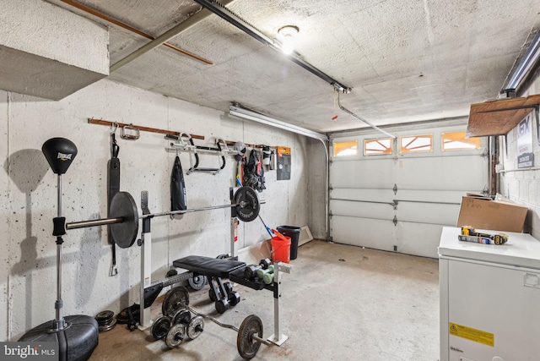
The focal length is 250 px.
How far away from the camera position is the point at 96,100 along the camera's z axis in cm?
246

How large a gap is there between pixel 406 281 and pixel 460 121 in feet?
9.23

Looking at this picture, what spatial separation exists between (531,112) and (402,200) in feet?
9.96

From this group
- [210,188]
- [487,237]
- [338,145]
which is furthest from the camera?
[338,145]

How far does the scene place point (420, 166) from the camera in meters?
4.60

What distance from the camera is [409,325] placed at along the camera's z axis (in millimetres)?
2465

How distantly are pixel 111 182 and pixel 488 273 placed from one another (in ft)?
10.1

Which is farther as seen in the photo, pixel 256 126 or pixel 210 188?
pixel 256 126

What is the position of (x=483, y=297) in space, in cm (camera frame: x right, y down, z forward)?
(125, 68, 148)

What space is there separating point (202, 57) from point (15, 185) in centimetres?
180

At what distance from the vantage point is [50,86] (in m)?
1.84

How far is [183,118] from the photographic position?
3238 mm

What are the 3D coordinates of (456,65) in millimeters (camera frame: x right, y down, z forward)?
(1619, -999, 2205)

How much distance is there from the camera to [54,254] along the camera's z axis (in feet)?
7.19

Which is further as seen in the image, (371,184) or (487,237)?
(371,184)

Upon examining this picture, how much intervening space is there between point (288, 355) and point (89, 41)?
263cm

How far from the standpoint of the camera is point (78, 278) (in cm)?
234

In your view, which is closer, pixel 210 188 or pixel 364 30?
pixel 364 30

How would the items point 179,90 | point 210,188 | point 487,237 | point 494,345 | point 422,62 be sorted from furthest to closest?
1. point 210,188
2. point 179,90
3. point 422,62
4. point 487,237
5. point 494,345

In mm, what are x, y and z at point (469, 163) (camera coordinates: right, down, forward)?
(3286, -278, 4172)

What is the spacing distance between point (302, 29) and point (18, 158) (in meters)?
2.38

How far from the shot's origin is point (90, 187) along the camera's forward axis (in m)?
2.43

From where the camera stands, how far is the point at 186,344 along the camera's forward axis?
217cm
